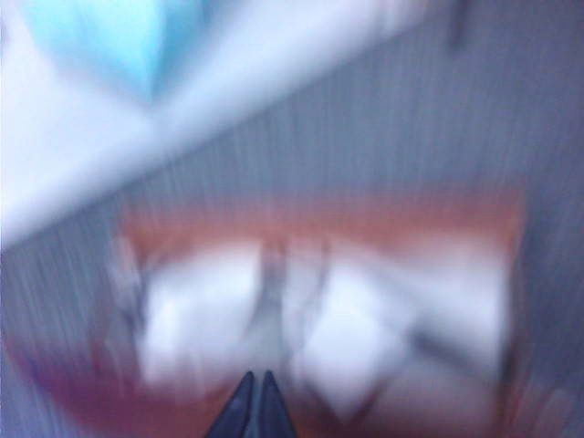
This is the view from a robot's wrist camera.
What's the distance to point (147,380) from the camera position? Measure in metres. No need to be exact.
About 0.18 metres.

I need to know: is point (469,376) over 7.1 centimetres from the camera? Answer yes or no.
Yes.

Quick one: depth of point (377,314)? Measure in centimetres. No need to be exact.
About 17 centimetres.

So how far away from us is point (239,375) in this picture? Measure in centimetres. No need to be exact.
About 17 centimetres.

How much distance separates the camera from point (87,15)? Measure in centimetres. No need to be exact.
About 26 centimetres.

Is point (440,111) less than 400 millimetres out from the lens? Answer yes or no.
Yes.

